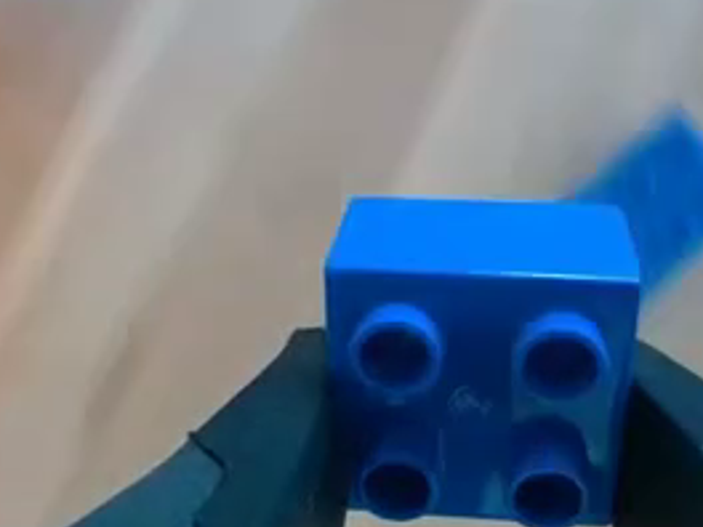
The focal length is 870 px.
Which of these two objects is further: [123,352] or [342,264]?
[123,352]

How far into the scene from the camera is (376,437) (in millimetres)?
93

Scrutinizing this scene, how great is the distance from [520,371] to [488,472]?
0.01 m

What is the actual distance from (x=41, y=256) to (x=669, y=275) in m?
0.18

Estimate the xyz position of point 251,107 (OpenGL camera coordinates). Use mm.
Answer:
(-30, 47, -261)

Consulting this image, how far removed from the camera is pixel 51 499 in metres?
0.25

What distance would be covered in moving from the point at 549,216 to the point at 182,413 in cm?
17.3

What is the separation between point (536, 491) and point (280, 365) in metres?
0.03

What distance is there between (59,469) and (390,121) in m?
0.14

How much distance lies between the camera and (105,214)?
10.17 inches

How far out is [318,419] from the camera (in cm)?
8.3

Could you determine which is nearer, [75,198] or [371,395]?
[371,395]

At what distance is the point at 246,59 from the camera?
0.26 meters

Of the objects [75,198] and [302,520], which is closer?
[302,520]

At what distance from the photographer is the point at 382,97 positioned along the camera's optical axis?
0.26m

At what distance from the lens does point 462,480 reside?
0.310 ft

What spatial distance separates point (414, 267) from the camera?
8.8 centimetres

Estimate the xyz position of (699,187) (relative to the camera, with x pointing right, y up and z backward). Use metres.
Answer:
(0.095, 0.021, -0.232)

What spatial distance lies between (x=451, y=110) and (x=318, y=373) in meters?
0.18

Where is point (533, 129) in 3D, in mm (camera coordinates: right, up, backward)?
(55, 41, -256)

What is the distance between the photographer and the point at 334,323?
0.09 m
